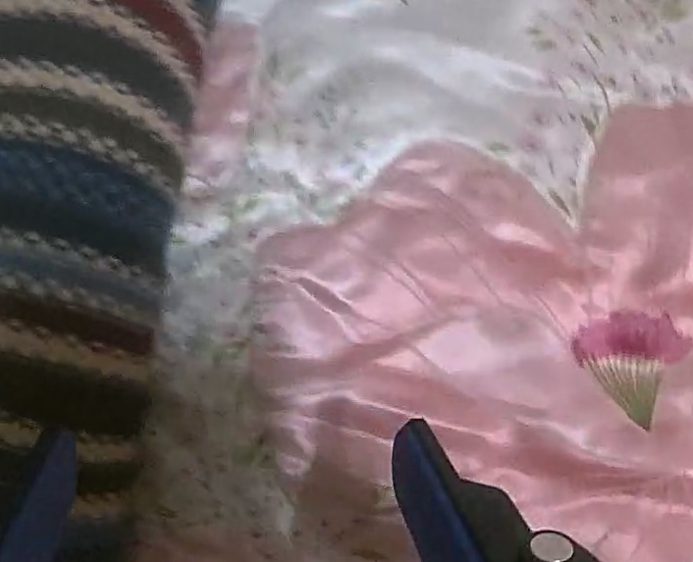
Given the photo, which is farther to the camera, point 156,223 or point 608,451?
point 156,223

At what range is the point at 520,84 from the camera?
187mm

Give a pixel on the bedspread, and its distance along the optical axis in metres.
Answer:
[676,244], 0.160 metres

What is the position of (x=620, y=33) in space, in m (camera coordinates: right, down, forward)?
(0.098, -0.082, 0.181)

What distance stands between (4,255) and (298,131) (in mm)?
107

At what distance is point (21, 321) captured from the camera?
14.1 cm

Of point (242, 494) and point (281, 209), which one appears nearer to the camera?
point (242, 494)

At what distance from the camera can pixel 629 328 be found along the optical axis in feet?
0.523

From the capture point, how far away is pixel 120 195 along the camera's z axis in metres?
0.160

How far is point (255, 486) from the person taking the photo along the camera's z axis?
166 mm

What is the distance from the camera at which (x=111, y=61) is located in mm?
162

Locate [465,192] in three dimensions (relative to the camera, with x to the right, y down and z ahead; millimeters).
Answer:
(37, -27, 184)

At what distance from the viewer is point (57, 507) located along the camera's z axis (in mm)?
94

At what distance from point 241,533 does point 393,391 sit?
6.0cm

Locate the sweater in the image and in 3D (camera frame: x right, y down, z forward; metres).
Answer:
[38, 117], at (-0.085, -0.047, 0.149)

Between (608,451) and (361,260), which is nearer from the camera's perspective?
(608,451)

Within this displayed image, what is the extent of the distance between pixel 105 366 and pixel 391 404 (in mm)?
81

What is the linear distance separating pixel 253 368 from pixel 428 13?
13.7 centimetres

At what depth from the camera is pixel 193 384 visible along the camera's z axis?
0.180 meters
